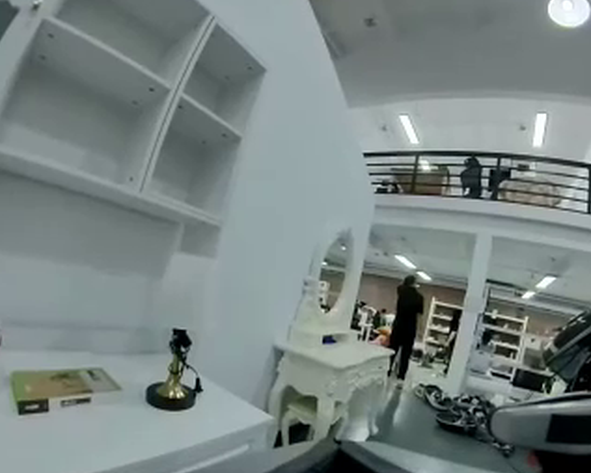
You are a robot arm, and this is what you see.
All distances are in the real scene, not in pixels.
Prompt: How far is it from the spot at pixel (x=330, y=416) over to the spot at pixel (x=398, y=418)?
Response: ~1.80 metres

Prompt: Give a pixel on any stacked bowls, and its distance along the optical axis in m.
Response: Not in view

Prompt: What distance is the spot at pixel (x=450, y=451) from the camera at?
Response: ~1.82 metres

Prompt: camera to the lamp seen at (x=176, y=369) distance pls
Response: ~0.66 metres

